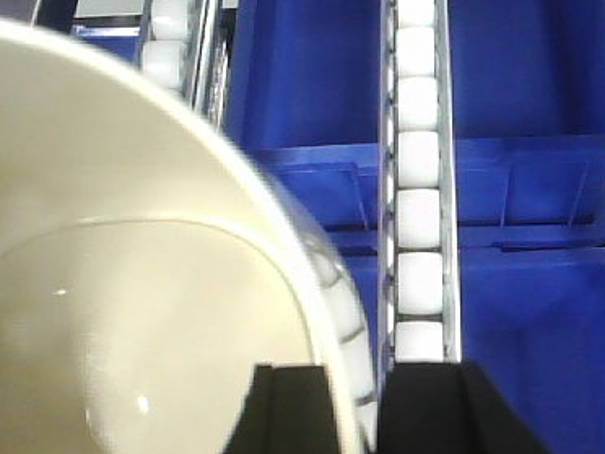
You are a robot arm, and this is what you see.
Q: Estimate the camera's range to the roller rails at (413, 114). Report lengths in inches.
A: 17.1
Q: I want the one farther from the camera, the white bin at (72, 373) or the spot at (589, 31).
A: spot at (589, 31)
Q: distance camera the spot at (482, 327)
Report lengths in inches.
A: 33.9
Q: distance from the roller rails at (413, 114) to the white bin at (72, 373), in inches?
A: 11.4
Q: Do you think the spot at (161, 114) or the spot at (148, 257) is closer to the camera?
A: spot at (161, 114)
Q: Between the spot at (270, 106) and the spot at (160, 61), which is further from where the shot was taken?
A: spot at (270, 106)
Q: the depth at the spot at (379, 362), in inches?
A: 15.0
